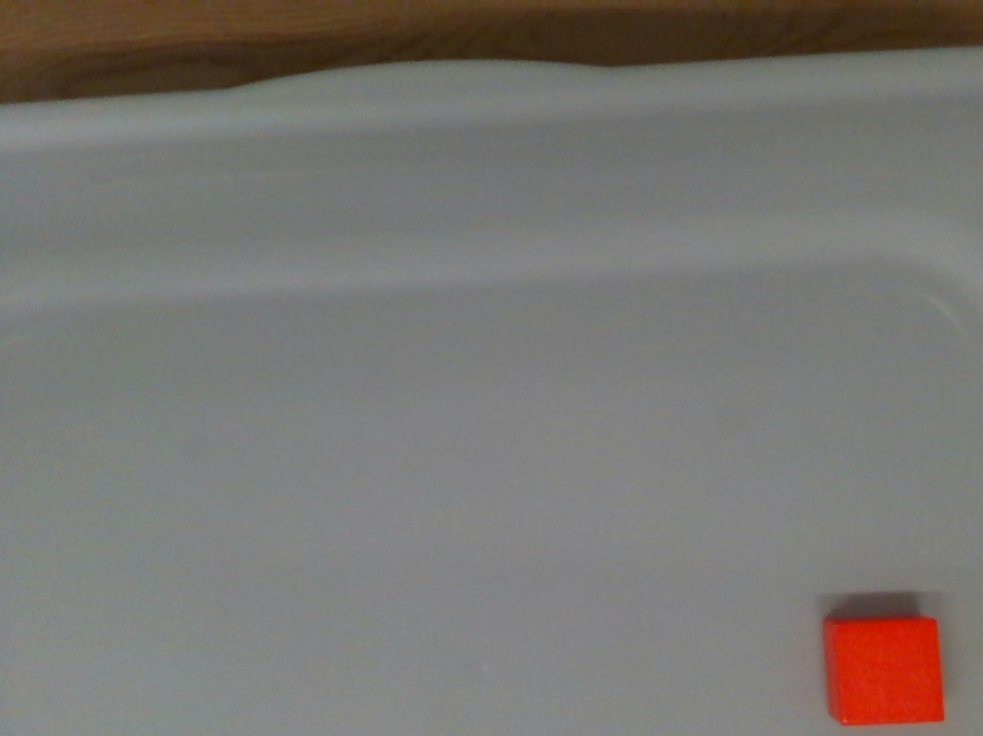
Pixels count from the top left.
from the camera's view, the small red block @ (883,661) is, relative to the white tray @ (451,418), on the right.
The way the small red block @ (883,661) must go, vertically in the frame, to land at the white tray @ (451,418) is up.
